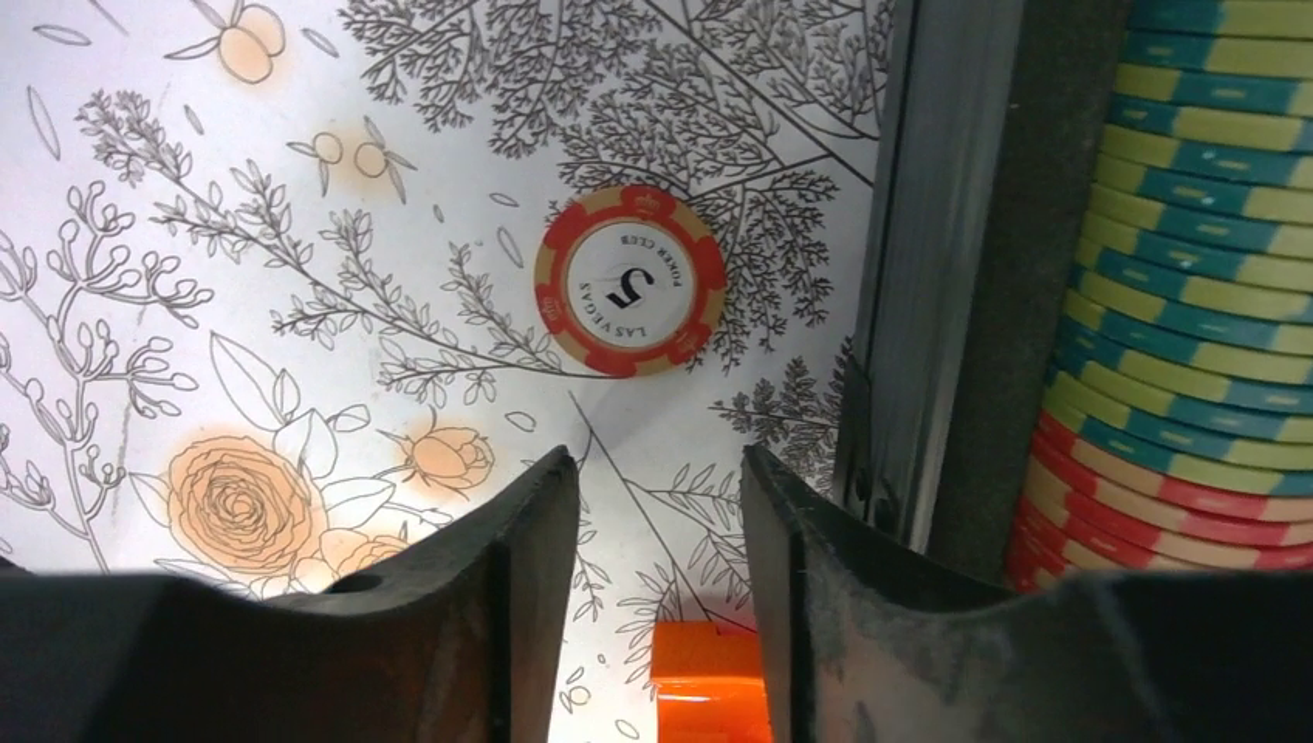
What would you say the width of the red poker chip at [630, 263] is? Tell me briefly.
About 4.0 cm across.

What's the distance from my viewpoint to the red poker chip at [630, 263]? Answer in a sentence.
The depth is 13.7 cm.

